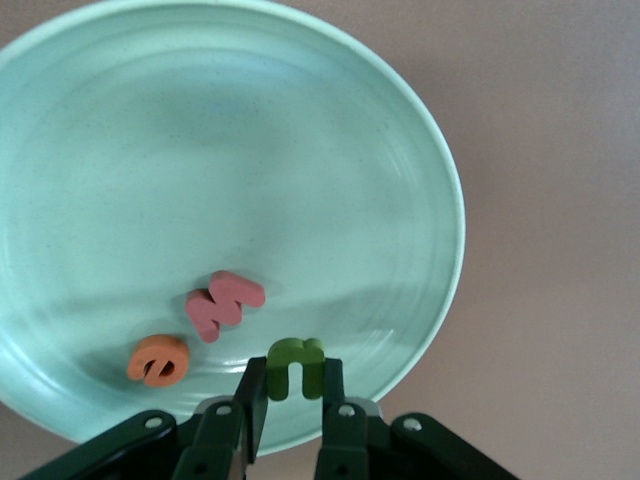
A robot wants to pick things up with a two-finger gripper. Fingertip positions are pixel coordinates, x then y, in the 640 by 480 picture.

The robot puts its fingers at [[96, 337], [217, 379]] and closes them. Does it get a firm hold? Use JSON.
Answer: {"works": true}

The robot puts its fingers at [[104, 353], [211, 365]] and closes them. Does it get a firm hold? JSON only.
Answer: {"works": true}

